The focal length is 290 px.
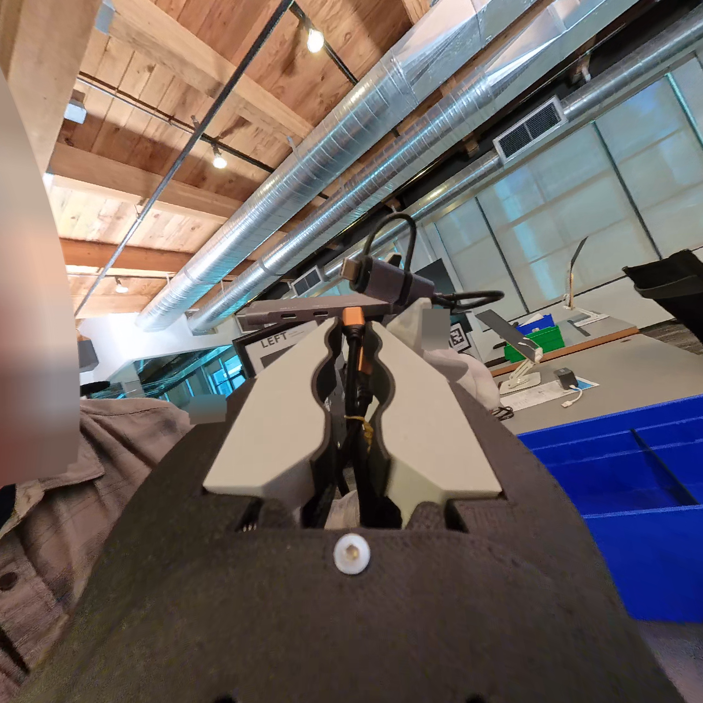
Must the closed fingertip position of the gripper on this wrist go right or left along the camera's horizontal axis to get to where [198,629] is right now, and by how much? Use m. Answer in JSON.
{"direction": "left", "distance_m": 0.022}

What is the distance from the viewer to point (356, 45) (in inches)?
95.65

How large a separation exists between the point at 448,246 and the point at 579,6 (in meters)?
2.85

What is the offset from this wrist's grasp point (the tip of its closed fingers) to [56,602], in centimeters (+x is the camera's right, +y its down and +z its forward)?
(-25.0, 22.8, 9.7)

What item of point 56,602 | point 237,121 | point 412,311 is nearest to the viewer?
point 412,311

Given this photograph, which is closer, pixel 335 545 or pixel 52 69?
pixel 335 545

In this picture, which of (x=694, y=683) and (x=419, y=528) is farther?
(x=694, y=683)

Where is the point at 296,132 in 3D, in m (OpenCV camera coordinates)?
(-0.503, -1.983, 2.673)

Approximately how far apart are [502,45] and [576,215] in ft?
8.34

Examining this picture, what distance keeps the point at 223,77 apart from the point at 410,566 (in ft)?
9.65

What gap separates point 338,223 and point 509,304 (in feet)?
9.61

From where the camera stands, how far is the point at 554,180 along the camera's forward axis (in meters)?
4.10

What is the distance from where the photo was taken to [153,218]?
334.8 centimetres

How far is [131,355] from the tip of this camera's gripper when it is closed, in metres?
5.26

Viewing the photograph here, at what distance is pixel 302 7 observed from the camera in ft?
6.73

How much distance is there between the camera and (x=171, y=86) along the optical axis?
7.193ft

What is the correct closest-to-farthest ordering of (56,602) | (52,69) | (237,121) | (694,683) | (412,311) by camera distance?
(412,311)
(694,683)
(56,602)
(52,69)
(237,121)

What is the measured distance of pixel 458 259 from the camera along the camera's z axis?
487.9 cm

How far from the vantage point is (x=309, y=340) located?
113 millimetres

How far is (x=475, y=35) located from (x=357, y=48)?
959 mm

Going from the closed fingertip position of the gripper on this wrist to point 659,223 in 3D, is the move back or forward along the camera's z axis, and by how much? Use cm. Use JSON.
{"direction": "forward", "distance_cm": 352.2}

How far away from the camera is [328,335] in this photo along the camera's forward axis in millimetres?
117

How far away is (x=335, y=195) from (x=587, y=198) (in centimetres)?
342.7

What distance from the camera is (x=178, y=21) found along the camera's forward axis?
6.186ft

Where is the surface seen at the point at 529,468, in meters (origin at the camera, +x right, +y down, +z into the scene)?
(0.041, 0.027, 0.068)

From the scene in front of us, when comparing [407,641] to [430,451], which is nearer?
[407,641]

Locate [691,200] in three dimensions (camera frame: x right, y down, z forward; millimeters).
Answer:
(4055, -1802, 3518)
